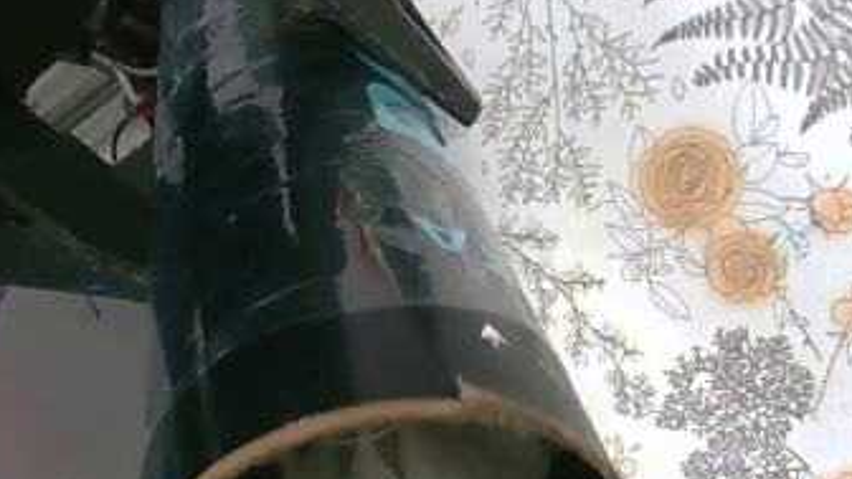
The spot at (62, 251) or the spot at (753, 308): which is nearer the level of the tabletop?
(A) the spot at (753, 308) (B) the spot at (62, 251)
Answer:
(A)
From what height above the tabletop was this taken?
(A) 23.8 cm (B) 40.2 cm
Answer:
(B)
